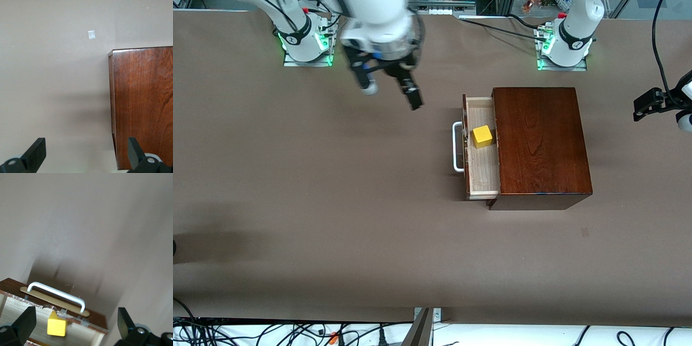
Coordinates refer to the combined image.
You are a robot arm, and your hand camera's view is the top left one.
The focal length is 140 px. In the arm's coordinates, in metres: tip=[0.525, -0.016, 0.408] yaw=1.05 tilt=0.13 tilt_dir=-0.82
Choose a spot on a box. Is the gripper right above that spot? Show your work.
Box: at (159, 108)
Spot straight below the gripper: (96, 82)
Offset right in the picture ≈ 0.171 m
Offset up in the picture ≈ -0.038 m
Picture right, in the arm's axes = (cos(yaw), sin(yaw)) = (cos(1.05), sin(1.05)) = (0.498, 0.867)
Picture up, in the arm's axes = (-sin(yaw), cos(yaw)) = (-0.867, 0.498)
Move = offset right × picture right + offset up × picture up = 0.171 × (0.498, 0.867) + (-0.038) × (-0.867, 0.498) = (0.118, 0.129) m
New position = tip + move = (0.525, -0.016) + (0.118, 0.129) = (0.643, 0.113) m
Distance to move = √(0.118² + 0.129²) = 0.175 m
Lined up (within 0.02 m)? 0.175 ≥ 0.02, so no
